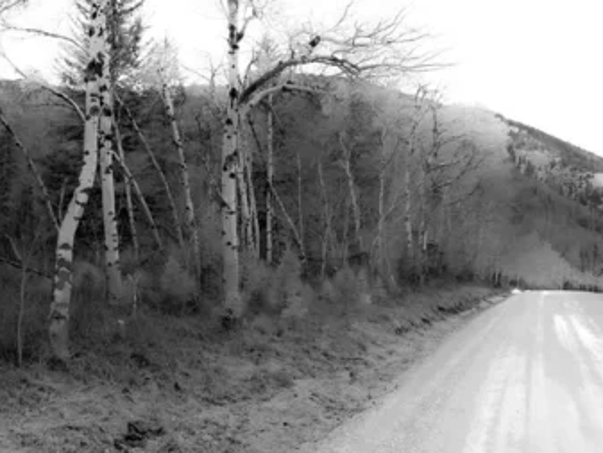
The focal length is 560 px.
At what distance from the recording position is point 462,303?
2535 cm

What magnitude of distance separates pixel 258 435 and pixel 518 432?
10.2ft

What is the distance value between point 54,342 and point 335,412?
3.85 m

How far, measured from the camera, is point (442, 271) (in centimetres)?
3368

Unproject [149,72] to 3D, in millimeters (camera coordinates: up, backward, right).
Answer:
(5135, -18607, -5063)

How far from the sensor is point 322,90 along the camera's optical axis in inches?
422

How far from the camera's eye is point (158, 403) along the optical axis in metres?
6.84

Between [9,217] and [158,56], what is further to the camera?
[9,217]

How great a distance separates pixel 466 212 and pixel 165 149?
30529 millimetres

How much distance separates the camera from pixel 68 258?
7306 mm

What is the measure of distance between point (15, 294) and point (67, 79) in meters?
12.4

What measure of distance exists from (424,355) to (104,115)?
27.2 ft

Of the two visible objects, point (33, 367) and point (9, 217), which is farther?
point (9, 217)

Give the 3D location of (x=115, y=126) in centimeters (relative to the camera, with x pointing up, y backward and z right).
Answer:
(351, -1955, -650)

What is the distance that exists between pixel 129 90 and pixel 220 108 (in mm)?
6281

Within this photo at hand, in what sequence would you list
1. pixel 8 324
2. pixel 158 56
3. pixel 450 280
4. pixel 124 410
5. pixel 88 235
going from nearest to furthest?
1. pixel 124 410
2. pixel 8 324
3. pixel 158 56
4. pixel 88 235
5. pixel 450 280

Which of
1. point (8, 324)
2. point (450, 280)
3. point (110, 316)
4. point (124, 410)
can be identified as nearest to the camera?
point (124, 410)

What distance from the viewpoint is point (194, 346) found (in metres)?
9.18

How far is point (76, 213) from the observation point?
7242 millimetres

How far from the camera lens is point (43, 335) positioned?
7.61 metres

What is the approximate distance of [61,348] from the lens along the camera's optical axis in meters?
7.17

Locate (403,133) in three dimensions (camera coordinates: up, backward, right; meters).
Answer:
(5.11, -30.42, 5.60)

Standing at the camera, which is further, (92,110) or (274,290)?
(274,290)
